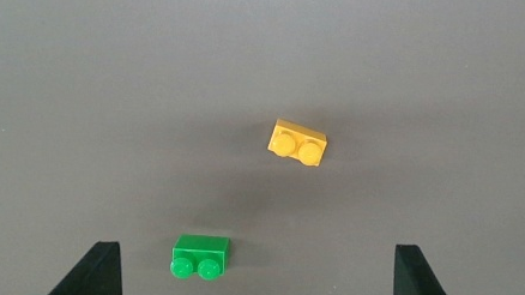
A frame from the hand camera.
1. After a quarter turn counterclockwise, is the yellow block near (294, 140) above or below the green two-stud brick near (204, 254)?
above
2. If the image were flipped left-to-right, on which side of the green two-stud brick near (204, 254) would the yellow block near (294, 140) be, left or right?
left
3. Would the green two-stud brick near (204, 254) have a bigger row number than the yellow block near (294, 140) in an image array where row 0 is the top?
yes
